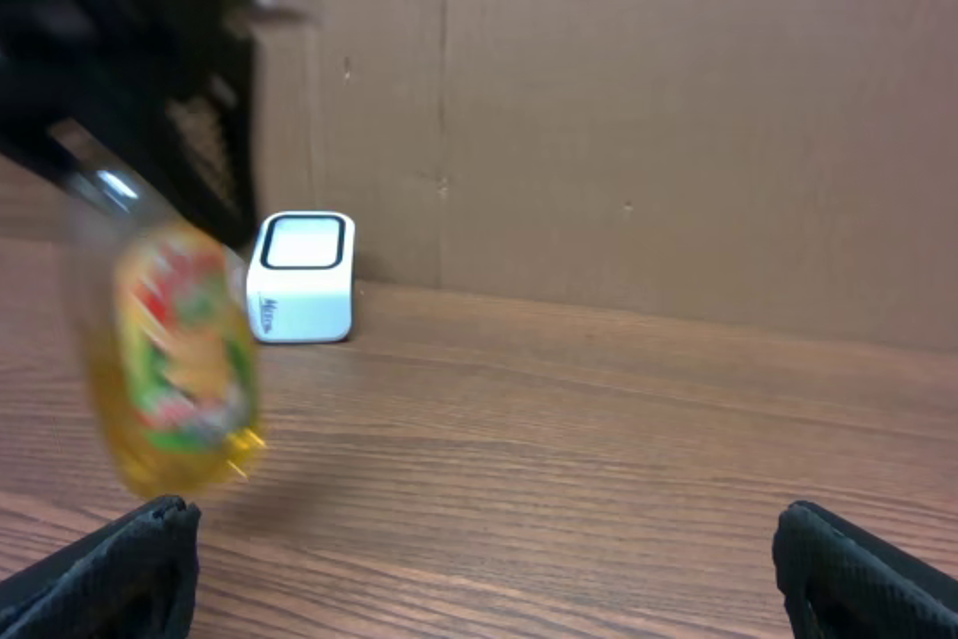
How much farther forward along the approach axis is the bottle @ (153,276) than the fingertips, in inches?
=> 4.7
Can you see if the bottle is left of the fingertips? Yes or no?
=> Yes.
